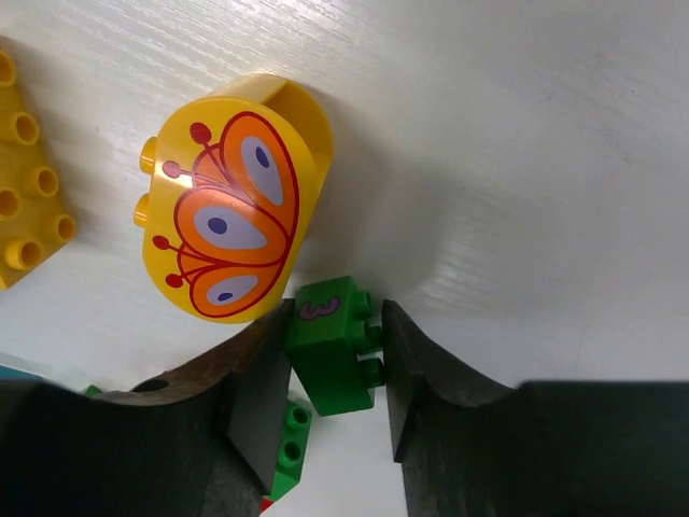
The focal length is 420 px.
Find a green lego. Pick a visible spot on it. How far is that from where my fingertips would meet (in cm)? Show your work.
Where the fingertips would meet: pixel (337, 309), depth ≈ 14.9 cm
Green lego: pixel (331, 333), depth ≈ 12.1 cm
Forward = object depth − fingertip depth = 12.1 − 14.9 = -2.8 cm
Right of the fingertips ≈ -0.1 cm
Down from the fingertips ≈ 0.3 cm
Straight-line distance = √(forward² + right² + down²) = √((-2.8)² + (-0.1)² + 0.3²) = 2.8 cm
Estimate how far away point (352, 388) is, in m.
0.128
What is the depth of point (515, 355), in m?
0.158
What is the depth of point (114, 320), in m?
0.163
